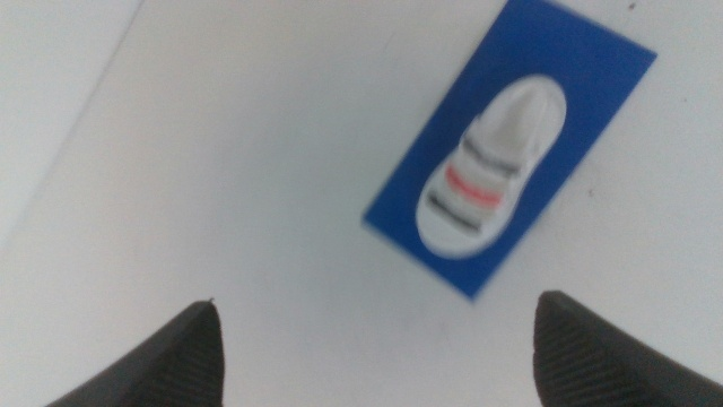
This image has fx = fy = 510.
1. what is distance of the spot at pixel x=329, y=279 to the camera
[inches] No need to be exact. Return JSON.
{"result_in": 15}
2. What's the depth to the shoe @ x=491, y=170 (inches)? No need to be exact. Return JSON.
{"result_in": 12}
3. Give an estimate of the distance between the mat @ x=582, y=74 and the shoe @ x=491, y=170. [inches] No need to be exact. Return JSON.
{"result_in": 3}
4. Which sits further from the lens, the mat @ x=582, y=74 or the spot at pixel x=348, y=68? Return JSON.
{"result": "spot at pixel x=348, y=68"}
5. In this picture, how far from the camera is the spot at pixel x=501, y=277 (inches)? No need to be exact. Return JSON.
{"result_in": 13}
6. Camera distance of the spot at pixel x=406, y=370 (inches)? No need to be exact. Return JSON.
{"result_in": 14}
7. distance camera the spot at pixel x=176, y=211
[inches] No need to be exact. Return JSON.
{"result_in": 17}
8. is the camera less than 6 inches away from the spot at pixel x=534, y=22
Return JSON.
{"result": false}
